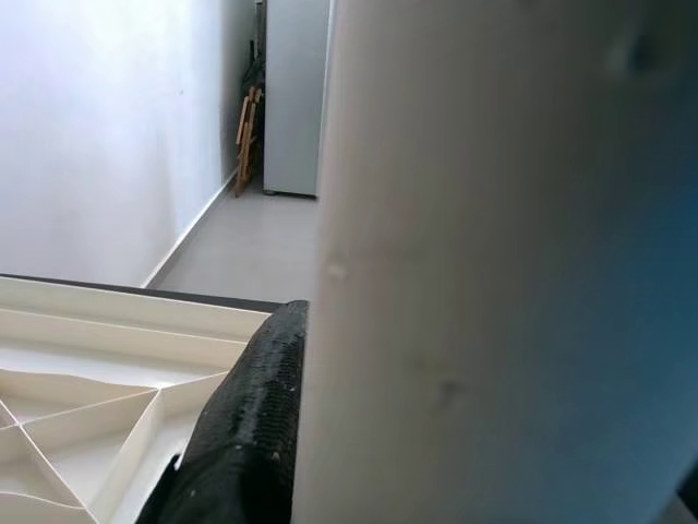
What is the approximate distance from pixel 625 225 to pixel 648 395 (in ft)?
0.084

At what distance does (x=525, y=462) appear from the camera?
0.212 ft

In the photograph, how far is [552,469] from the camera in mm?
65

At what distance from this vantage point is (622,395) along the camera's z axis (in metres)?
0.060

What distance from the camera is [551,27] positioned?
0.047m

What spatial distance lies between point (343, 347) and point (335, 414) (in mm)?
11

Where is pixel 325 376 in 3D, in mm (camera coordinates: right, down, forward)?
(-4, 17, 66)

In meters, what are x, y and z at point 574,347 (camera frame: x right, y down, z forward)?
(0.029, 0.011, 0.058)

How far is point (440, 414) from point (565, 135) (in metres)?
0.040

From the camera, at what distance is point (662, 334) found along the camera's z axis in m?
0.056

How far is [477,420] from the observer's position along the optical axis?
6.3 centimetres

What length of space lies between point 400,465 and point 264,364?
0.088ft

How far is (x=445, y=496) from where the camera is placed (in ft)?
0.220

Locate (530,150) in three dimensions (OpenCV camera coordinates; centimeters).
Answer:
(2.0, -1.3, 5.0)

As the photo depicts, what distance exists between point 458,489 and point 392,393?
0.063 ft

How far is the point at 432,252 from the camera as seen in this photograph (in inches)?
2.19

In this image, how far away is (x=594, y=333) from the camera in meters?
0.057
